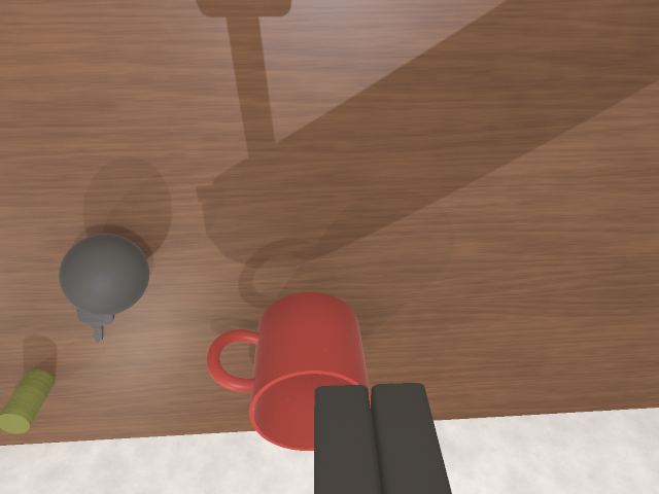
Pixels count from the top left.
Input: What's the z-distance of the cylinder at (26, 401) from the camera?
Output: 38cm
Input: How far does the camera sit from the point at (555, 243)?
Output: 37cm
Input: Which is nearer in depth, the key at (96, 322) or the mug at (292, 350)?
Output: the mug
